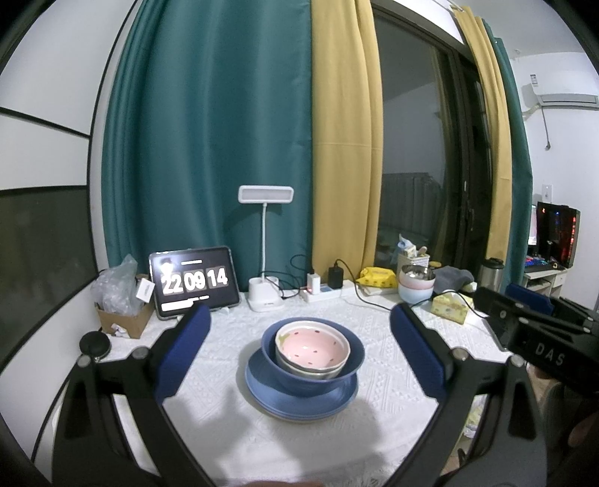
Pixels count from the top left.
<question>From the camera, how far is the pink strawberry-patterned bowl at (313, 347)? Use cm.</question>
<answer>Roughly 37.0 centimeters</answer>
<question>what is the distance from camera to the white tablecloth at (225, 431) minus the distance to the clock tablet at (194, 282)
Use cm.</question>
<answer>Roughly -33.2 centimeters</answer>
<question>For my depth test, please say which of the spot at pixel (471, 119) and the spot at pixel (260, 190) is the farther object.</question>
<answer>The spot at pixel (471, 119)</answer>
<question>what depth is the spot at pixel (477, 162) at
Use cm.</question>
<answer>Roughly 90.5 centimeters</answer>
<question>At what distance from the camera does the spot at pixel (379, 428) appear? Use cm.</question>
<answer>Roughly 23.7 centimeters</answer>
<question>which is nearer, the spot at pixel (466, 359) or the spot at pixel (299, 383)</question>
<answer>The spot at pixel (466, 359)</answer>
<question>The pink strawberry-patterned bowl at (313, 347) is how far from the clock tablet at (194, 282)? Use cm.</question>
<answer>Roughly 36.6 centimeters</answer>
